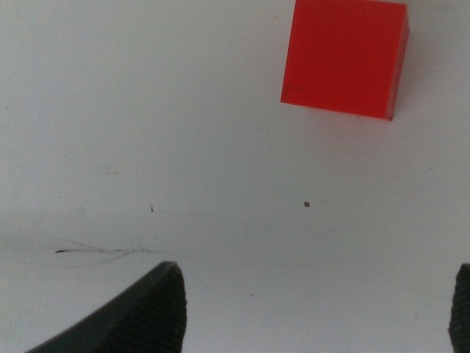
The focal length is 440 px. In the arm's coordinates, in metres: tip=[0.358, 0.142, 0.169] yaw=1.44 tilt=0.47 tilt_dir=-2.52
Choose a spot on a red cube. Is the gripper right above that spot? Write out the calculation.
Red cube: at (348, 32)
Spot straight below the gripper: (388, 227)
Offset right in the picture ≈ -0.012 m
Offset up in the picture ≈ 0.095 m
Picture right, in the arm's axes = (cos(yaw), sin(yaw)) = (cos(1.44), sin(1.44)) = (0.130, 0.991)
Picture up, in the arm's axes = (-sin(yaw), cos(yaw)) = (-0.991, 0.130)
Move = offset right × picture right + offset up × picture up = -0.012 × (0.130, 0.991) + 0.095 × (-0.991, 0.130) = (-0.096, 0.000) m
Target = tip + move = (0.358, 0.142) + (-0.096, 0.000) = (0.262, 0.142) m
Distance to move = √((-0.096)² + 0.000²) = 0.096 m
Lined up (within 0.02 m)? 0.096 ≥ 0.02, so no
